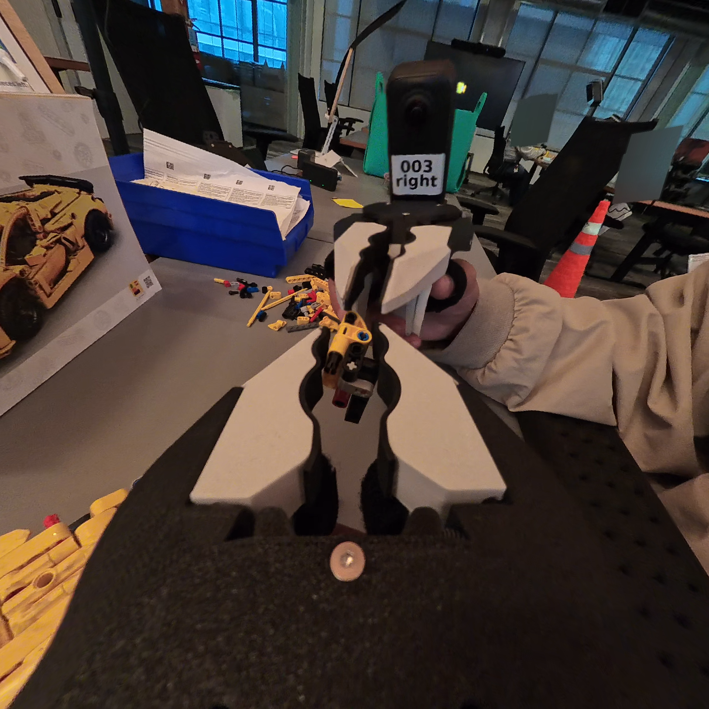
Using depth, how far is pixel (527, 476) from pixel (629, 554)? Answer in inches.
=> 9.2
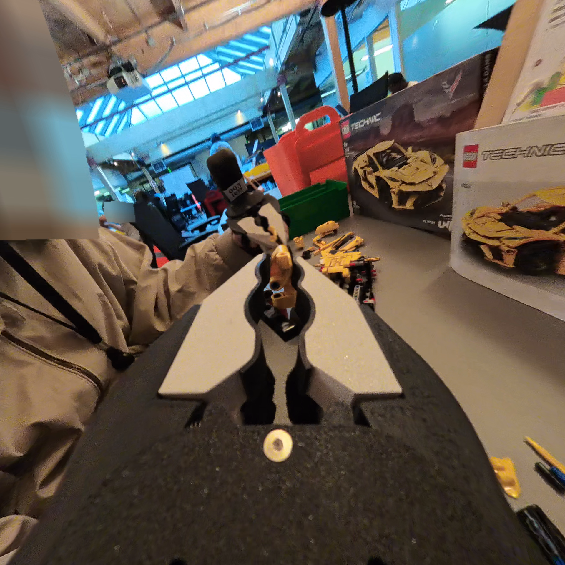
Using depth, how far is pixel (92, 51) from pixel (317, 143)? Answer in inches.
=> 194.4
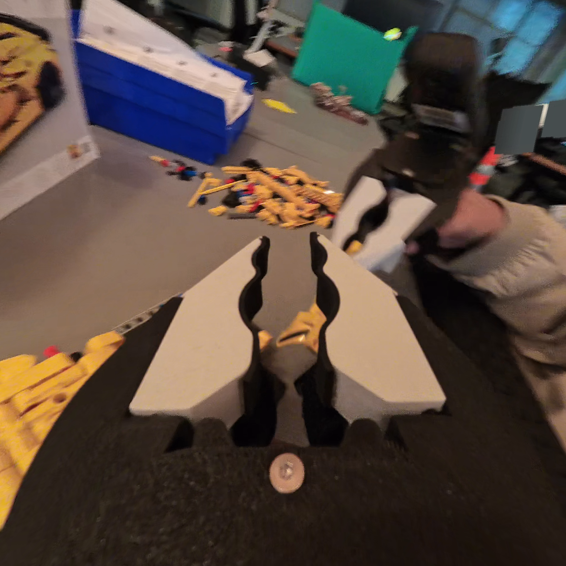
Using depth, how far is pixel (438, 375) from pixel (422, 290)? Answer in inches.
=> 14.0
